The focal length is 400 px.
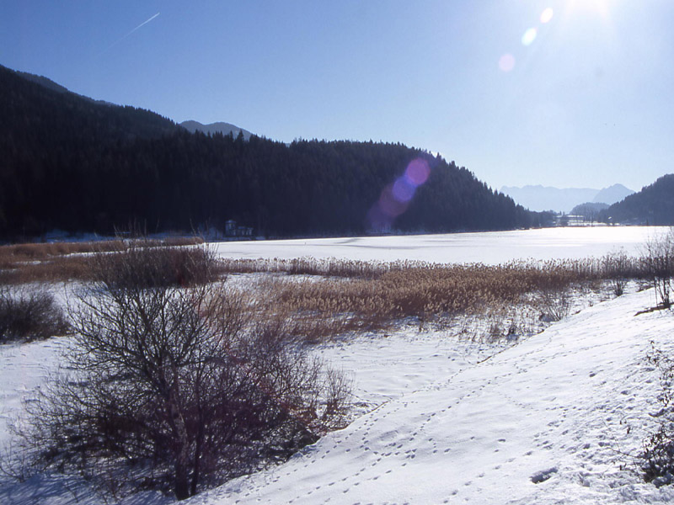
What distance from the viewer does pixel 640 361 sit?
482 cm

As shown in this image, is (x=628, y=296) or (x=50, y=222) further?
(x=50, y=222)

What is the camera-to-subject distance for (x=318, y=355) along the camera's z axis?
9.91 m

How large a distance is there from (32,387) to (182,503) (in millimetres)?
5272

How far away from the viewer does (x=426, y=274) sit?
60.8 ft

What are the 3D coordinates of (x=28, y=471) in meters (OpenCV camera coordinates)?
(-4.03, 2.86, 5.27)

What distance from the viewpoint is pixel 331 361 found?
947 centimetres

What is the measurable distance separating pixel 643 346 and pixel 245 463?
18.2 ft

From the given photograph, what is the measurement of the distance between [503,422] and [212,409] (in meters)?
3.69

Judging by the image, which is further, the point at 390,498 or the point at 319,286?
the point at 319,286

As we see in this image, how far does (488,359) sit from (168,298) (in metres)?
6.64

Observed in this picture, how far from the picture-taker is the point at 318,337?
11430 mm

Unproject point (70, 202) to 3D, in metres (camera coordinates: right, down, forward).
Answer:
(-52.33, -9.84, 79.25)

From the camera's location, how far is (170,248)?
8.23m

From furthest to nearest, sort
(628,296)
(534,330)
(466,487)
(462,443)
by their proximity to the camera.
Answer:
(628,296) → (534,330) → (462,443) → (466,487)

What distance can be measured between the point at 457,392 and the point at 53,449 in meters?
5.81

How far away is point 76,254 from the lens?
31734 millimetres

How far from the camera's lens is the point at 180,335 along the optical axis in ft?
17.4

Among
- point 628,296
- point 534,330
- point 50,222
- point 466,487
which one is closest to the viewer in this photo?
point 466,487

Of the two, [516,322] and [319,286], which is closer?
[516,322]

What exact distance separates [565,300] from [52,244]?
39.1 m

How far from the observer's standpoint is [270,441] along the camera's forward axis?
18.6 feet

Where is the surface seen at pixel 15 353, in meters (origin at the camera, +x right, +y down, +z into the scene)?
(-7.79, 2.46, 9.79)
